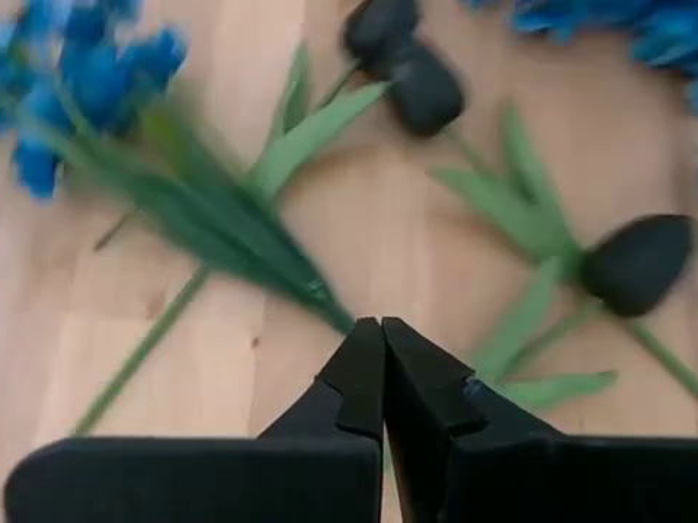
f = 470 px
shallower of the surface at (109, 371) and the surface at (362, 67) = the surface at (109, 371)
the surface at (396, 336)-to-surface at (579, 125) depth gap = 147 millimetres
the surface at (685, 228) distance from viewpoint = 190 millimetres
